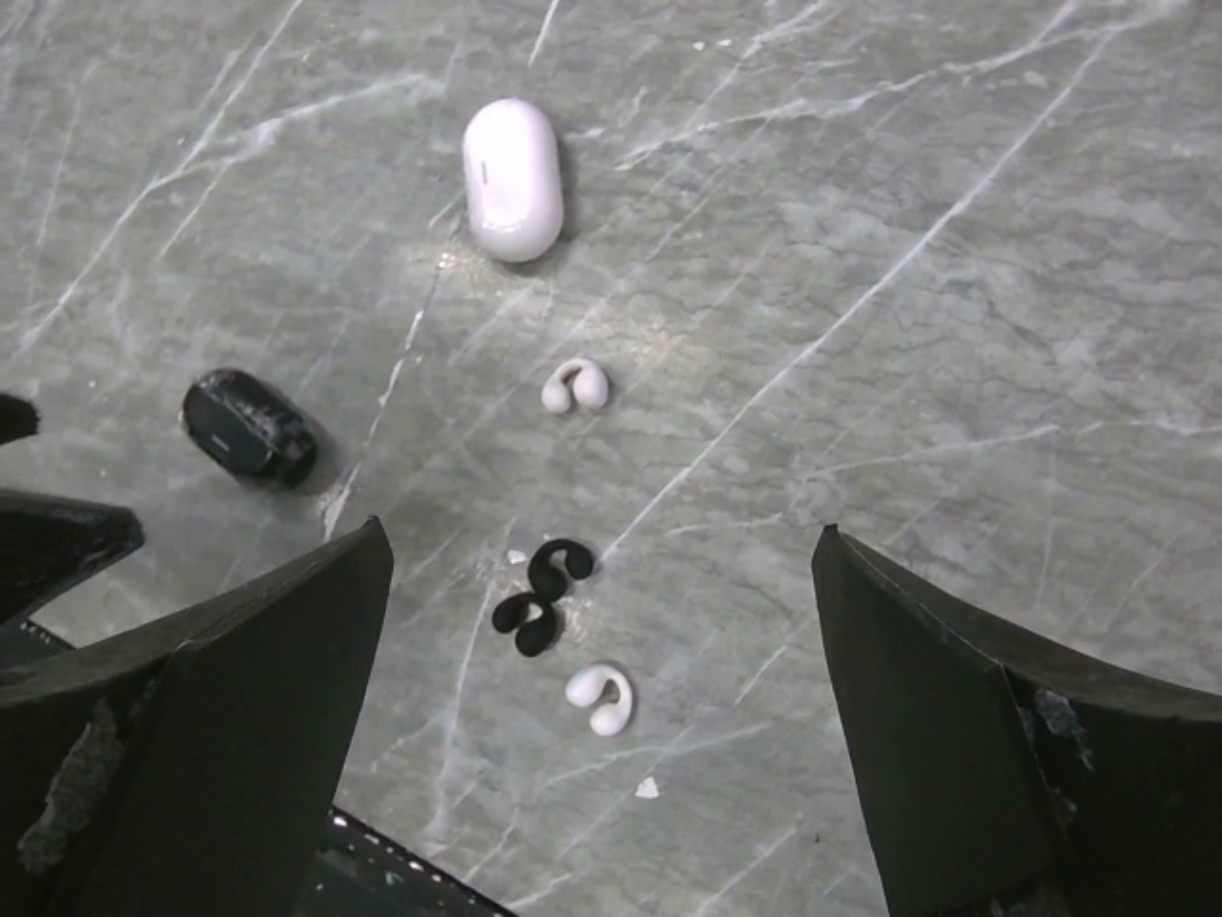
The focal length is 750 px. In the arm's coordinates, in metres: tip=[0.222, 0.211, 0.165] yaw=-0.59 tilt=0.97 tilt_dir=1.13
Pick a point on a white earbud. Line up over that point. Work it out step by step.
White earbud: pixel (587, 686)
Where the gripper would land: (703, 532)
Error right in the image ≈ -0.045 m
Error up in the image ≈ -0.060 m
Image right, in the arm's axes = (cos(yaw), sin(yaw)) = (cos(-0.59), sin(-0.59)) = (0.831, -0.556)
Image up, in the arm's axes = (-sin(yaw), cos(yaw)) = (0.556, 0.831)
Move = error right × image right + error up × image up = -0.045 × (0.831, -0.556) + (-0.060) × (0.556, 0.831) = (-0.071, -0.025) m
Target = tip + move = (0.222, 0.211) + (-0.071, -0.025) = (0.151, 0.186) m
Distance to move = √((-0.071)² + (-0.025)²) = 0.075 m
Lined up before moving (within 0.02 m)? 0.075 ≥ 0.02, so no
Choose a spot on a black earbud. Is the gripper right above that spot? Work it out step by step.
Black earbud: pixel (548, 583)
Where the gripper would land: (703, 532)
Error right in the image ≈ -0.061 m
Error up in the image ≈ -0.020 m
Image right, in the arm's axes = (cos(yaw), sin(yaw)) = (cos(-0.59), sin(-0.59)) = (0.831, -0.556)
Image up, in the arm's axes = (-sin(yaw), cos(yaw)) = (0.556, 0.831)
Move = error right × image right + error up × image up = -0.061 × (0.831, -0.556) + (-0.020) × (0.556, 0.831) = (-0.062, 0.017) m
Target = tip + move = (0.222, 0.211) + (-0.062, 0.017) = (0.160, 0.228) m
Distance to move = √((-0.062)² + 0.017²) = 0.064 m
Lined up (within 0.02 m)? 0.064 ≥ 0.02, so no
